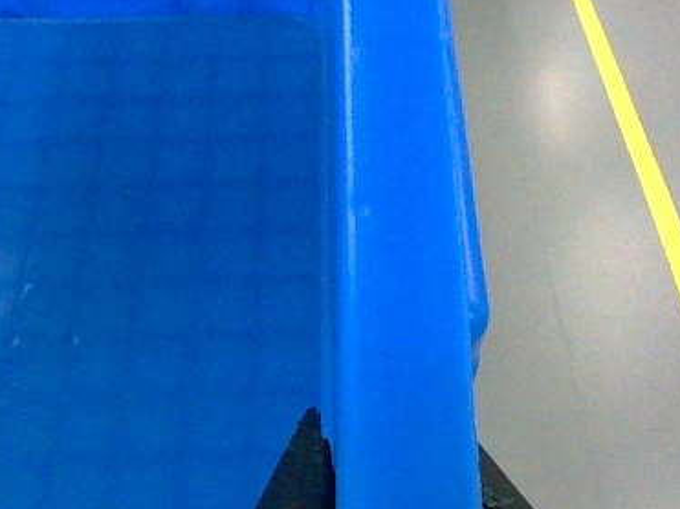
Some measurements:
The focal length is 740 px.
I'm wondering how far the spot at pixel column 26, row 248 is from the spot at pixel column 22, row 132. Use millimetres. About 53 millimetres
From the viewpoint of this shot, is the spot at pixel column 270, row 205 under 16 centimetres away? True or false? False
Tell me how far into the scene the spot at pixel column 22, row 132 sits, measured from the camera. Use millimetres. About 294 millimetres
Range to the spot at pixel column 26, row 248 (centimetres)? About 27.2 centimetres
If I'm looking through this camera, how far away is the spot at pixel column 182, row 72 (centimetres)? About 30.4 centimetres
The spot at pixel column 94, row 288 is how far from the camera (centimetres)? About 25.9 centimetres
